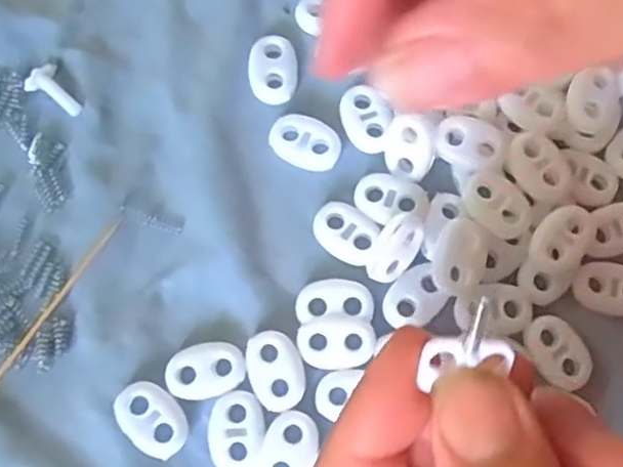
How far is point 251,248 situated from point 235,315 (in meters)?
0.02

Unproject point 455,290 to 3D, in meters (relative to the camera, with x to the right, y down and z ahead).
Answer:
(0.041, 0.016, 0.196)

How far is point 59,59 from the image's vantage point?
0.739 ft

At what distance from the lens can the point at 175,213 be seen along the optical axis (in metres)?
0.21

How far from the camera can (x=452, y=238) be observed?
199 mm

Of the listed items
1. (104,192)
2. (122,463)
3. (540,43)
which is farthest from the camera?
(104,192)

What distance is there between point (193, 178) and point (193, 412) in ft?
0.23

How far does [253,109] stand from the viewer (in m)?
0.22

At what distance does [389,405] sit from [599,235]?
0.11 metres

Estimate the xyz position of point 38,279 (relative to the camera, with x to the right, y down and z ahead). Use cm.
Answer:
(-8.0, 1.3, 21.0)

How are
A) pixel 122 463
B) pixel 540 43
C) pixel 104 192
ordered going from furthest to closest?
pixel 104 192 > pixel 122 463 > pixel 540 43

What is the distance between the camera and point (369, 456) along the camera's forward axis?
13.3 centimetres

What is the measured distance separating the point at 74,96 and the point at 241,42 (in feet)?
0.18

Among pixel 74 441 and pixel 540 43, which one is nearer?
pixel 540 43

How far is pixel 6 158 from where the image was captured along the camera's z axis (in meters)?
0.22

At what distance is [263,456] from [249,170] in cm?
8.4

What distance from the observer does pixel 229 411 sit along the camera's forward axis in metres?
0.20

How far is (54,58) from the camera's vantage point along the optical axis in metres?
0.23

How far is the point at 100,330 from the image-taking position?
0.672 feet

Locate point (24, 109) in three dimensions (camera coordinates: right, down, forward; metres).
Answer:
(-0.089, -0.039, 0.222)

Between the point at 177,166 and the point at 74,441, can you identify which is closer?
the point at 74,441

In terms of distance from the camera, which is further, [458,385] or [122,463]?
[122,463]

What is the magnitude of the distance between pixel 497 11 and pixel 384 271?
0.10m
